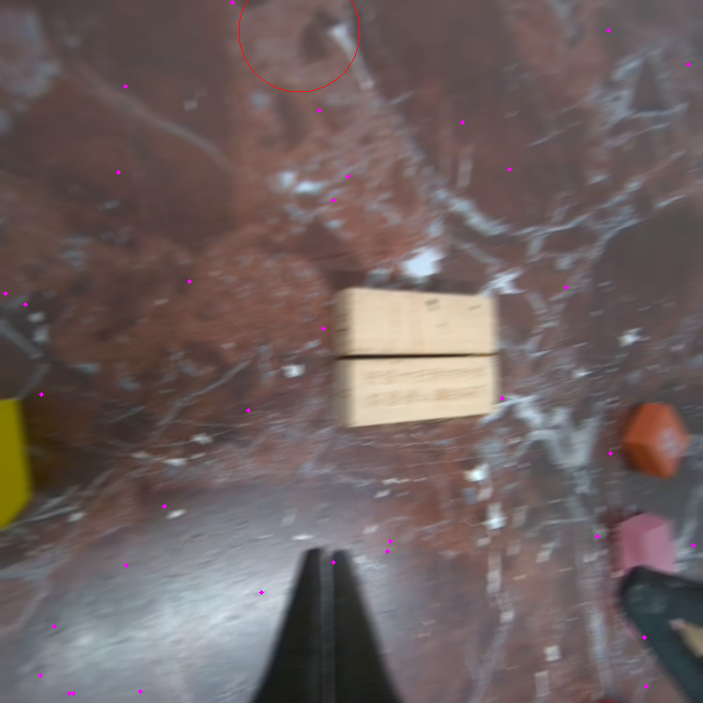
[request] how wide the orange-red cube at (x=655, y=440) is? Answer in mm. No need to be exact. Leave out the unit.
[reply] 36
